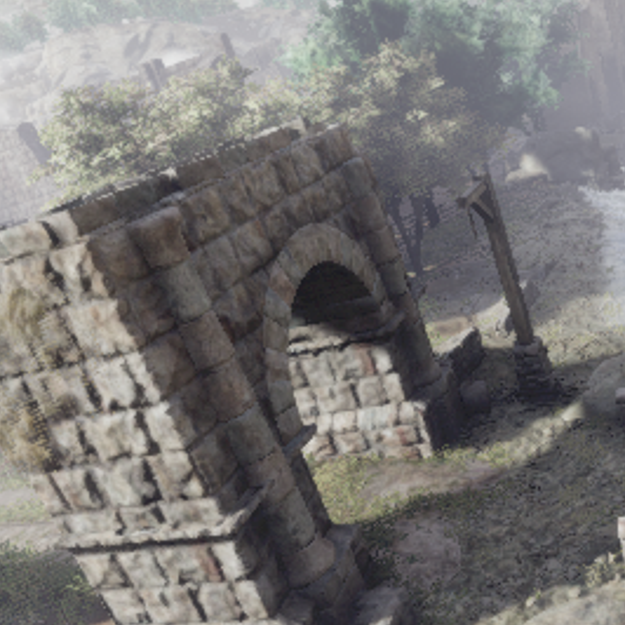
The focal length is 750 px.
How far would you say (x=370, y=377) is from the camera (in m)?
14.0

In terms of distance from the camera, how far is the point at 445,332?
21144 mm

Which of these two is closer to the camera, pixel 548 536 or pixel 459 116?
pixel 548 536

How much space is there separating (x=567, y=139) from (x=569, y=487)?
129 ft

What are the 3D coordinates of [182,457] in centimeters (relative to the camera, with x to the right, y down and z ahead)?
(-141, 165, 868)

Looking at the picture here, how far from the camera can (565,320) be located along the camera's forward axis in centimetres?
2080

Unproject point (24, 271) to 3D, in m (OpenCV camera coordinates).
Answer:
(-2.92, -0.39, 8.50)

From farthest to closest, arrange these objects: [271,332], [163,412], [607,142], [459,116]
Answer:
1. [607,142]
2. [459,116]
3. [271,332]
4. [163,412]

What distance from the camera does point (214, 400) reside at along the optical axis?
9046 millimetres

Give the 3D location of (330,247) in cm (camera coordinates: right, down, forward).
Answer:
(35, -99, 1213)

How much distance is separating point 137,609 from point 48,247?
4970mm

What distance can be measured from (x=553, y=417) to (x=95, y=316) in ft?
30.8

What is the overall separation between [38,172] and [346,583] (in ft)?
58.1

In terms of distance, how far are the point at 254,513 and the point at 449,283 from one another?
61.2ft

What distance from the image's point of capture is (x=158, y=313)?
28.4ft

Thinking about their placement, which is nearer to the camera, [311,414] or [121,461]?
[121,461]

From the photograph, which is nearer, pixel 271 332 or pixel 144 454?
pixel 144 454

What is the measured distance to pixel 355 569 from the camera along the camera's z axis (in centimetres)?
1021

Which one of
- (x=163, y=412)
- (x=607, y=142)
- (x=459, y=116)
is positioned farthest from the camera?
(x=607, y=142)

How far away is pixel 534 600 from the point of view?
30.9ft

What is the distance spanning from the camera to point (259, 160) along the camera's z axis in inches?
437

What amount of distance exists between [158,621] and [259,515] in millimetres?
2170

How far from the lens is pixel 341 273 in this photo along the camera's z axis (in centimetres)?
1273
